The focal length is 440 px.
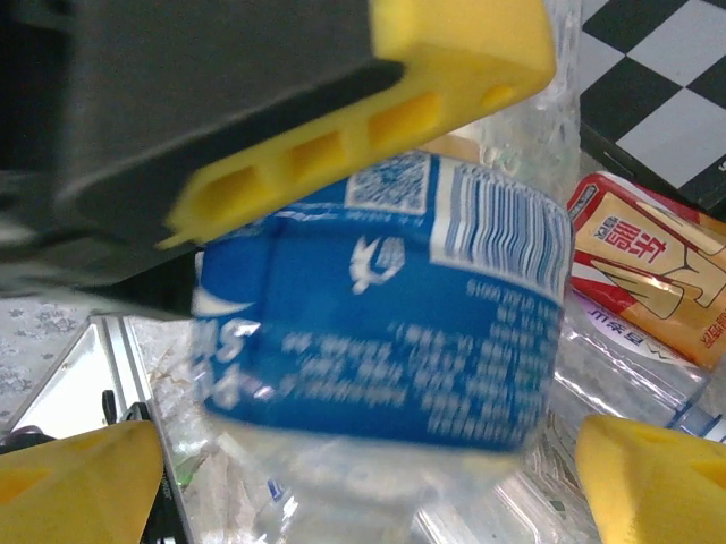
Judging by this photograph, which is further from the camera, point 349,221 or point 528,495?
point 528,495

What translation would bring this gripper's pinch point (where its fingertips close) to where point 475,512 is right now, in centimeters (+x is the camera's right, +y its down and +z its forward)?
(6.1, 9.8, 15.0)

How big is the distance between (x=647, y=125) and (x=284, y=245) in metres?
0.232

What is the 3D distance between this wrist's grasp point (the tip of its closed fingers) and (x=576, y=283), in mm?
159

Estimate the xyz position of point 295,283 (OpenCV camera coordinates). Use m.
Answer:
(-0.010, 0.002, 0.067)

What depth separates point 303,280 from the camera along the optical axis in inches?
2.62

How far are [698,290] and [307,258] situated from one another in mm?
177

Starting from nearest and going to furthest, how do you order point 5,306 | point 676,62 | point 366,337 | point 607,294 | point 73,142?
point 73,142, point 366,337, point 607,294, point 676,62, point 5,306

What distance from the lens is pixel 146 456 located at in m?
0.088

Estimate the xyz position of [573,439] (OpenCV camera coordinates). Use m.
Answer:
(0.110, 0.088, 0.231)

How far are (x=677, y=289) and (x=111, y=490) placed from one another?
202 millimetres

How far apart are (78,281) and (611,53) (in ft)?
0.945

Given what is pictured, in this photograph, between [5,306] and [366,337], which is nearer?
[366,337]

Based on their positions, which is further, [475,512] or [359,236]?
[475,512]

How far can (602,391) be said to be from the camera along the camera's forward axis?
18.7 centimetres

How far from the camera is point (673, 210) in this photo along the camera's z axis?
0.635 ft

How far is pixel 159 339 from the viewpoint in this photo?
0.485m

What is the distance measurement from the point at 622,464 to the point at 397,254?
0.056m

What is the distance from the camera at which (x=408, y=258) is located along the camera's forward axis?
66mm

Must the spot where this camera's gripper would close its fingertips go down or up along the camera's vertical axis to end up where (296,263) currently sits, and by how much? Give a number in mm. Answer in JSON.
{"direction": "up", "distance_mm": 37}

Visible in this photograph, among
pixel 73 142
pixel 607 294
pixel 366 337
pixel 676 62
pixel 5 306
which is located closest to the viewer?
pixel 73 142

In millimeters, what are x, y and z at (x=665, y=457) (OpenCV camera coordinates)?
(48, 30, 70)

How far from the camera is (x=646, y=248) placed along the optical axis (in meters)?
0.189

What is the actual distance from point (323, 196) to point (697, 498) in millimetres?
68

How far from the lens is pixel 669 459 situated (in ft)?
0.227

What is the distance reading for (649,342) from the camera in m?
0.188

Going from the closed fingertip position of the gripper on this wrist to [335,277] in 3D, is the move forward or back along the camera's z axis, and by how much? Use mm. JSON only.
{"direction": "back", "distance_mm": 27}
